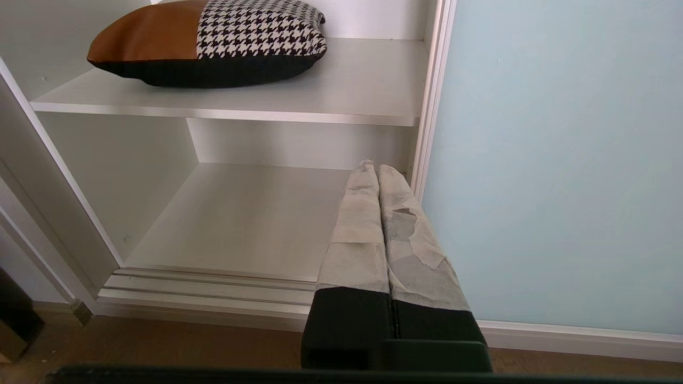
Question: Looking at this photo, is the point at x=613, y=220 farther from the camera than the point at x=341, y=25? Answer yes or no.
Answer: No.

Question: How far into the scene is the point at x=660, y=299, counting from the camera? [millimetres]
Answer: 707 millimeters.

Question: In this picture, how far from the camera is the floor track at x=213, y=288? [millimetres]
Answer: 828 millimeters.

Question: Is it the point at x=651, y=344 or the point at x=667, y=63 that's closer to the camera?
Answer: The point at x=667, y=63.

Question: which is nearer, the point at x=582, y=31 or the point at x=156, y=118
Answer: The point at x=582, y=31.

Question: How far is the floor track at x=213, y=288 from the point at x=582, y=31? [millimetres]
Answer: 848 millimeters.

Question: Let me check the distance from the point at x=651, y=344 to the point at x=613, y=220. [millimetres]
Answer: 449 millimeters.

